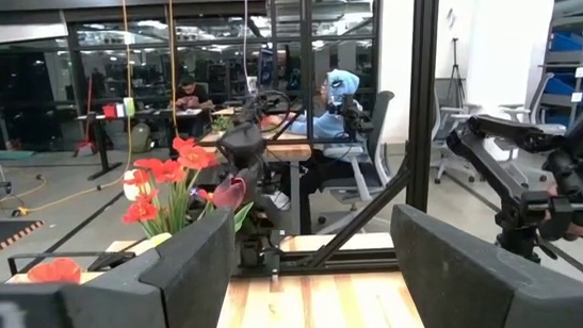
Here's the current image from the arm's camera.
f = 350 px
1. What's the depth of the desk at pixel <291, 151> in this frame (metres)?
About 2.02 metres from the camera.
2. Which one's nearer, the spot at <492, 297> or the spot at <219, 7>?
The spot at <492, 297> is the nearer one.
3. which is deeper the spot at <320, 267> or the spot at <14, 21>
Looks like the spot at <14, 21>.
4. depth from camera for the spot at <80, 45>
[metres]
I'd say 4.59 metres.
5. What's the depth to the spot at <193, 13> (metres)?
I'd estimate 4.50 metres.
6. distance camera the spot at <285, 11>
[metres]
Looks like 4.28 metres.
